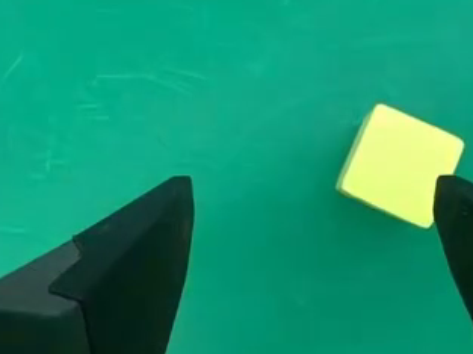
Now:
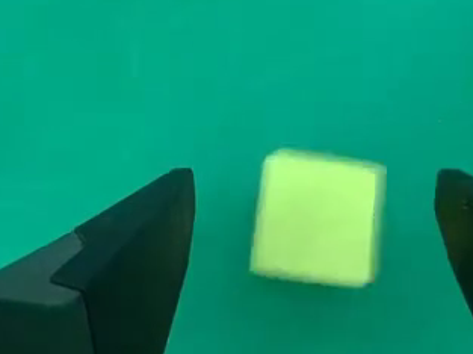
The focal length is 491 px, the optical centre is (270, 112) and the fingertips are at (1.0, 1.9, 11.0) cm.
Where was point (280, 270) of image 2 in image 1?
[360, 197]
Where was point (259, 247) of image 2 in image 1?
[346, 174]
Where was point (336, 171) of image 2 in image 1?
[424, 134]
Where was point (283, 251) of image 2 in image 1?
[364, 183]
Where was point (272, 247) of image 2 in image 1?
[357, 177]
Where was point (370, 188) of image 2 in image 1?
[449, 155]
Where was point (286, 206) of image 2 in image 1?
[375, 149]
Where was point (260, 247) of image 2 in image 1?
[347, 175]
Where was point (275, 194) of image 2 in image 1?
[369, 136]
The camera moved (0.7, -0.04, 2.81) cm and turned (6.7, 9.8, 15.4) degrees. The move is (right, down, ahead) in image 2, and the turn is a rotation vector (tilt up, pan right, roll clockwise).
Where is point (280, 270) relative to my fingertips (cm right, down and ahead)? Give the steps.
In image 1: (360, 197)
Lens distortion: small
Corrected for the turn = (360, 197) rotated by (-6.7, -9.8, -15.4) degrees = (304, 238)
Shift in y = 238 - 270 = -32 px
Pixels from centre = 238 - 112 = 126 px
Depth = (focal length * move down - pixels from centre * move ahead) / shift = (491 * (-0.04) - 126 * 2.81) / (-32) = (-19.64 - 354.06) / (-32) = -373.7 / (-32) = 11.7 cm
Right of the camera = (x - centre x) * depth / focal length = (280 - 270) * 11.7 / 491 = 0.2 cm
Down from the camera = (y - centre y) * depth / focal length = (270 - 112) * 11.7 / 491 = 3.8 cm
From the fingertips = (right, down, depth) - fingertips = (0.2, 3.8, 11.7) - (1.0, 1.9, 11.0) = (-0.8, 1.9, 0.7) cm
Between the fingers? no
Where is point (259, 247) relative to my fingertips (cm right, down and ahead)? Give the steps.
In image 1: (346, 174)
Lens distortion: small
Corrected for the turn = (346, 174) rotated by (-6.7, -9.8, -15.4) degrees = (284, 220)
Shift in y = 220 - 247 = -27 px
Pixels from centre = 220 - 112 = 108 px
Depth = (focal length * move down - pixels from centre * move ahead) / shift = (491 * (-0.04) - 108 * 2.81) / (-27) = (-19.64 - 303.48) / (-27) = -323.12 / (-27) = 12.0 cm
Right of the camera = (x - centre x) * depth / focal length = (259 - 270) * 12.0 / 491 = -0.3 cm
Down from the camera = (y - centre y) * depth / focal length = (247 - 112) * 12.0 / 491 = 3.3 cm
From the fingertips = (right, down, depth) - fingertips = (-0.3, 3.3, 12.0) - (1.0, 1.9, 11.0) = (-1.3, 1.4, 1.0) cm
Between the fingers? maybe
